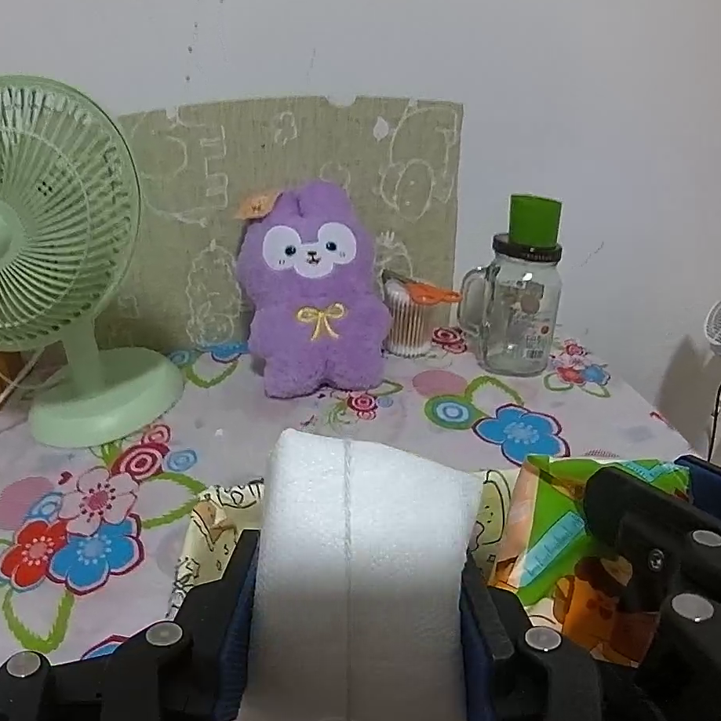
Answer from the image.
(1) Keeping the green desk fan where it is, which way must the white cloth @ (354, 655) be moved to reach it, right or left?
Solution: Left.
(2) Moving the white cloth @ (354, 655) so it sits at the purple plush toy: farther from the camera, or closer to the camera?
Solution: Farther.
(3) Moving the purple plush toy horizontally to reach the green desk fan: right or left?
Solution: Left.
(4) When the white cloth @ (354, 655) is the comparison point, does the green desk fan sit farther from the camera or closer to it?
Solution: Farther.
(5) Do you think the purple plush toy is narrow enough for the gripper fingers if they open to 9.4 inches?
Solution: Yep.
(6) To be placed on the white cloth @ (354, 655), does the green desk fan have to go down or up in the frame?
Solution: Down.
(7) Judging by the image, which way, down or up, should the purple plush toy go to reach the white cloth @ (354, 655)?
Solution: Down.
